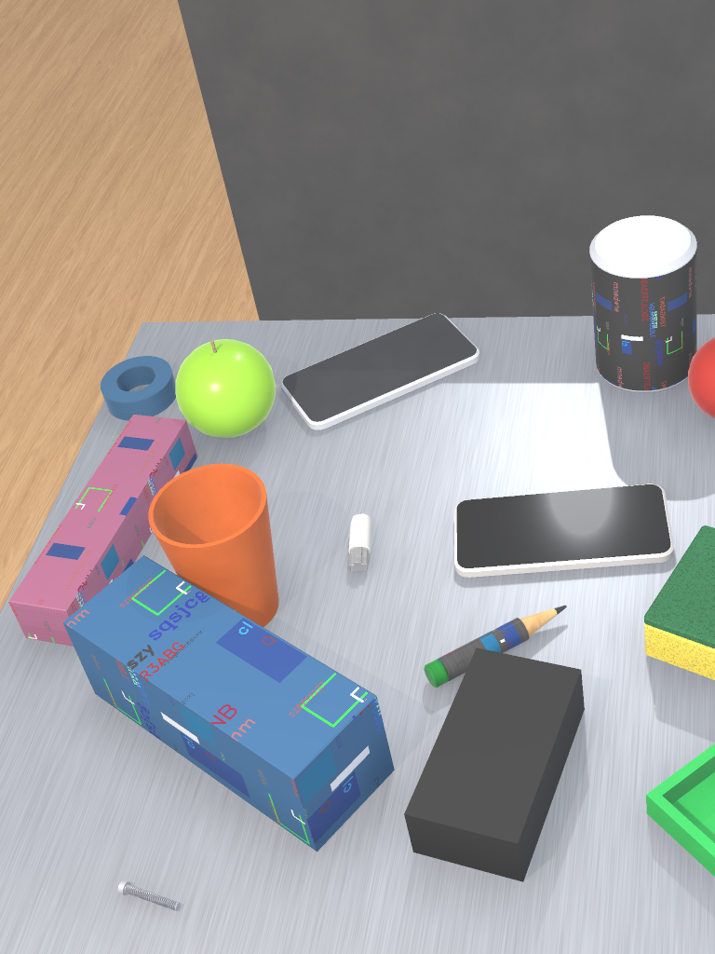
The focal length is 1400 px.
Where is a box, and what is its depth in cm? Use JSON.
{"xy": [234, 700], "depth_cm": 78.8}
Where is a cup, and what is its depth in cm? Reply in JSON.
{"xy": [214, 517], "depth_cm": 92.3}
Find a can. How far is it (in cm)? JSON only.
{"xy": [644, 302], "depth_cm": 97.3}
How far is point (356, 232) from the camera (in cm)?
144.3
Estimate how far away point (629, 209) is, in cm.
136.3
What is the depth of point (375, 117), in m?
1.348
